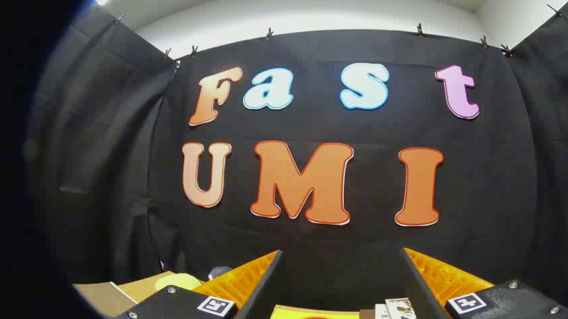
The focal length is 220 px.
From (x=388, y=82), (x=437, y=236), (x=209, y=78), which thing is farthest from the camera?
(x=209, y=78)

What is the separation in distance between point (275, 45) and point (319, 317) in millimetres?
1341

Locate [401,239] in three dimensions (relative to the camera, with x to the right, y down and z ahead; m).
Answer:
(0.392, 0.325, 0.638)

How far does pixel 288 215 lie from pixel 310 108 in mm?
484

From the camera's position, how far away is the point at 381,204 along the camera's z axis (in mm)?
688

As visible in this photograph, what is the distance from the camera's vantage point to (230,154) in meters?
0.95

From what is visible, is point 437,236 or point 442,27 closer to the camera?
point 437,236

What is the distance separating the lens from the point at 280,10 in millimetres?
1116

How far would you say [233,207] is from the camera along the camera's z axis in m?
0.89

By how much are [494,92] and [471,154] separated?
396 mm

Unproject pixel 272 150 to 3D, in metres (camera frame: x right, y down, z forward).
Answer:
(-0.046, -0.042, 0.868)

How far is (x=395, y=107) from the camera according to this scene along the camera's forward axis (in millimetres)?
734

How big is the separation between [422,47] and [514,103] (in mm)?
543

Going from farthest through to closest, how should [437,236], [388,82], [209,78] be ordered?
[209,78]
[388,82]
[437,236]

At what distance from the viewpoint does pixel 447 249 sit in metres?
0.56

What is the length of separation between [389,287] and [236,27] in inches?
71.42

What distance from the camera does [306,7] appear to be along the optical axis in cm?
106.0

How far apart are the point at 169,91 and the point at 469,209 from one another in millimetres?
1750

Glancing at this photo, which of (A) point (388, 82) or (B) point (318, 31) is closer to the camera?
(A) point (388, 82)

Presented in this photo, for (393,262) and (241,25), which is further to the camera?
(241,25)

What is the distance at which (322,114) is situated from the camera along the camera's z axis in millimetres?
830

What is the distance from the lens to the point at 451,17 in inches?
30.83

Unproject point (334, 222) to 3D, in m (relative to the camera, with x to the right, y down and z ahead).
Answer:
(0.171, 0.256, 0.731)
